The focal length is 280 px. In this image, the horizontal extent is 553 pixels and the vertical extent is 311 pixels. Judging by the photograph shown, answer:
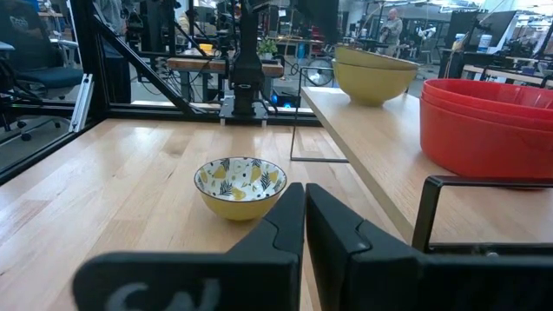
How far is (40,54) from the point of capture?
1.935 metres

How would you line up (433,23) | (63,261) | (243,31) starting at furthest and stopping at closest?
(433,23) > (243,31) > (63,261)

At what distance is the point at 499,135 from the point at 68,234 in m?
0.431

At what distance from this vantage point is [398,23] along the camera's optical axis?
3.183 m

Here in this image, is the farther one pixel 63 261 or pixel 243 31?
pixel 243 31

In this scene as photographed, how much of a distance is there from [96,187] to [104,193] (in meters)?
0.025

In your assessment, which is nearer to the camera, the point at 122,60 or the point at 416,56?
the point at 122,60

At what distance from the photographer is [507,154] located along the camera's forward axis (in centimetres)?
18.7

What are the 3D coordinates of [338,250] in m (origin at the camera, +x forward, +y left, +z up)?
(0.067, -0.015, -0.023)

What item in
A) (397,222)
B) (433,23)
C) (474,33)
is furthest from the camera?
(433,23)

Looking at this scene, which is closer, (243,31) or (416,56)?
(243,31)

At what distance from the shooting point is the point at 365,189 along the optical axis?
48.6cm

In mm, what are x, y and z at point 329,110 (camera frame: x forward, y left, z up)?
(370, -70, 59)

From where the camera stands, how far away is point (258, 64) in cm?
67.7

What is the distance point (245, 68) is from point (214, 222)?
424 mm

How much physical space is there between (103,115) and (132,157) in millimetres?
259

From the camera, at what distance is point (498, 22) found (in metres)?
2.655

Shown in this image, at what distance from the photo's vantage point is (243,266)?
0.034m

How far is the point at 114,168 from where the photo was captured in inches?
18.84

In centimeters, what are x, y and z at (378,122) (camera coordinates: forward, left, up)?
(34.2, -12.4, 4.1)

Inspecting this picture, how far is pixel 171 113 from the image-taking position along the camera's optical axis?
0.731 meters

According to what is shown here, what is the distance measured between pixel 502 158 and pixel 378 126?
0.478ft
